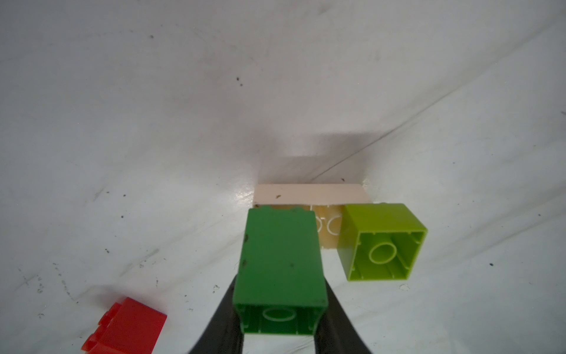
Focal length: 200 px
If a fog effect that thickens with distance were added to this image, which of the red lego brick located at (130, 326) or the lime green brick located at (382, 232) would look more washed out? Answer: the red lego brick
In a NumPy image array indexed as img[row, col] with row 0 at the top, is the row index of the lime green brick located at (382, 232) smaller than that of the red lego brick located at (130, 326)? Answer: yes
If an ultrasonic sensor beside the lens pinged both, which echo would return first: the lime green brick located at (382, 232) or the red lego brick located at (130, 326)? Answer: the lime green brick
If the red lego brick located at (130, 326) and the lime green brick located at (382, 232) were packed into a tray keeping their left-to-right order from the photo, which end would the lime green brick located at (382, 232) go in, left or right? Answer: right
A tool is carried from the lime green brick located at (382, 232) straight over to the red lego brick located at (130, 326). Does it head left or right in the picture? Answer: left
